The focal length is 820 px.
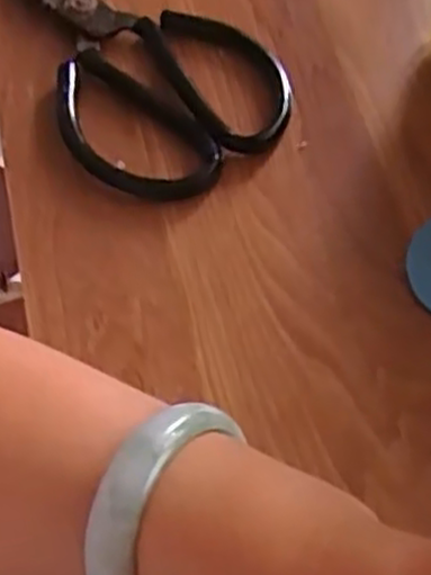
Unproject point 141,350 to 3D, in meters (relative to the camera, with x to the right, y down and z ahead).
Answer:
(-0.029, 0.026, 0.332)

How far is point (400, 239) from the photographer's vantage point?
349 mm

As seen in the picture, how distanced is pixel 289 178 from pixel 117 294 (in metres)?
0.092

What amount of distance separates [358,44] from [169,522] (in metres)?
0.275

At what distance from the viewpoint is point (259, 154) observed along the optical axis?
0.372 m

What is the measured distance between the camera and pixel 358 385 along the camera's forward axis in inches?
12.41

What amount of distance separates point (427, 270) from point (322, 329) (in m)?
0.051

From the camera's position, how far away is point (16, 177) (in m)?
0.383

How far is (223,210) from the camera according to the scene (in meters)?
0.360

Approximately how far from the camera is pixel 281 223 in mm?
354

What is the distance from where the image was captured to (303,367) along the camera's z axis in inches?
12.63

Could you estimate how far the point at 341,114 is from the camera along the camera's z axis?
0.380m

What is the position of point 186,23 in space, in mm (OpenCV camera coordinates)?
(-12, -124, 408)

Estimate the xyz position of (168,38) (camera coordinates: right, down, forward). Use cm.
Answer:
(-2.1, -11.6, 40.6)

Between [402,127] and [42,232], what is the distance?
168 mm

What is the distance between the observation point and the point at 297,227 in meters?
0.353

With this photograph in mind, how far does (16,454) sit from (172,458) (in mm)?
46

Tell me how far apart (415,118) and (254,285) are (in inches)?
4.53

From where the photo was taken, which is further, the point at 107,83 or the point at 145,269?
the point at 107,83
